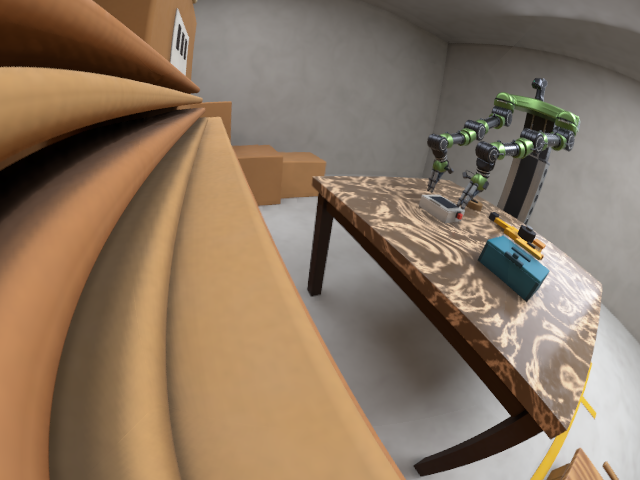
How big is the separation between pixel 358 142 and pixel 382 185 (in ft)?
9.501

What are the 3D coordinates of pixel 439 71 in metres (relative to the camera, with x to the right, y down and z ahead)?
(2.311, -3.259, 3.458)

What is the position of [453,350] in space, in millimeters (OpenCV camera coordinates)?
(805, 667, 1194)

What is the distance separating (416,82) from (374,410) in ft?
15.324

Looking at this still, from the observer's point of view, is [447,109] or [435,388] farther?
[447,109]

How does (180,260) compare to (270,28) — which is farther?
(270,28)

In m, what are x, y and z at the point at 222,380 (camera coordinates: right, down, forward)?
(-0.037, 0.053, 0.075)

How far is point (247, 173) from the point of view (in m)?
2.269

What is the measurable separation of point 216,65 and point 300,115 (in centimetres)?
139.1

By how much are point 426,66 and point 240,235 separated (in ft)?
16.130

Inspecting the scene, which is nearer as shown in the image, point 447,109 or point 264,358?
point 264,358

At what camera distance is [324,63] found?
2.792m

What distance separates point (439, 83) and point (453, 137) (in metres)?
4.068

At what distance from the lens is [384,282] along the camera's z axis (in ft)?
5.554

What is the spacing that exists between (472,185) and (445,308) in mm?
556

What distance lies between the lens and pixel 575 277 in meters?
0.640

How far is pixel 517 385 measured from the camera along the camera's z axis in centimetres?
31.3

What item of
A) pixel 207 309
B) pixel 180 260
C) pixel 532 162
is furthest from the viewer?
pixel 532 162

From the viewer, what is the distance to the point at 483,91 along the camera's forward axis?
9.521ft

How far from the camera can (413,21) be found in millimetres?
2666

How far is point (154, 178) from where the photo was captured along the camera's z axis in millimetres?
184

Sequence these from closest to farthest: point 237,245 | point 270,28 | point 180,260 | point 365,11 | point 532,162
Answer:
1. point 180,260
2. point 237,245
3. point 532,162
4. point 270,28
5. point 365,11

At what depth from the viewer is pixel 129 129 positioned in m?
0.196
